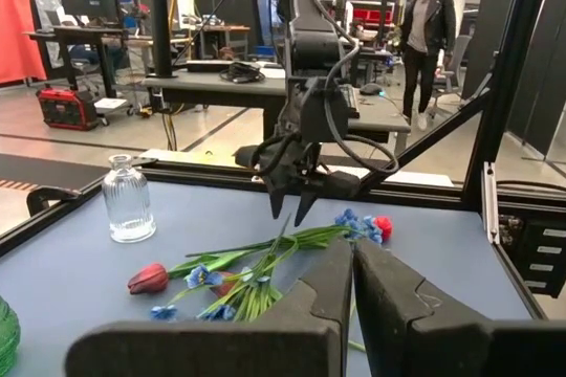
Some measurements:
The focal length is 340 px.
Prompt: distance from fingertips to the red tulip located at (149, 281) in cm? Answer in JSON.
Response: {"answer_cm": 38.4}

